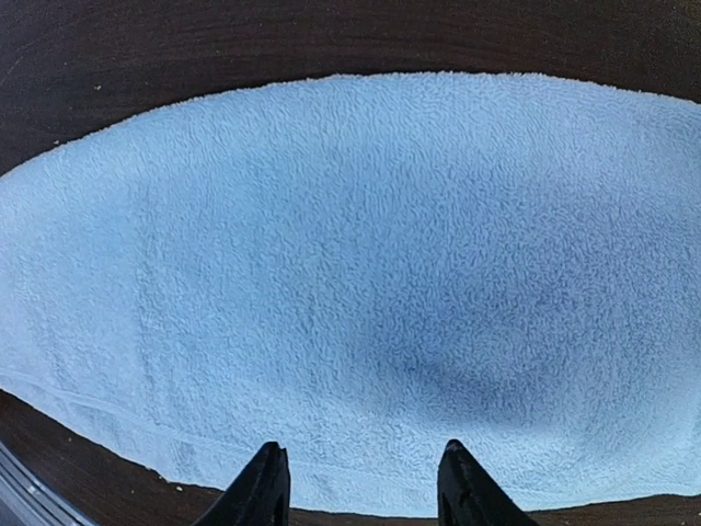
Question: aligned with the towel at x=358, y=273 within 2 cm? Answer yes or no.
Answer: No.

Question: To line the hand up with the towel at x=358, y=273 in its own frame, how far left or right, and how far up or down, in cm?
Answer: The gripper should go 0.1 cm left and 3.1 cm up.

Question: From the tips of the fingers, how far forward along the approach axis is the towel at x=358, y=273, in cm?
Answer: Looks like 5.5 cm.

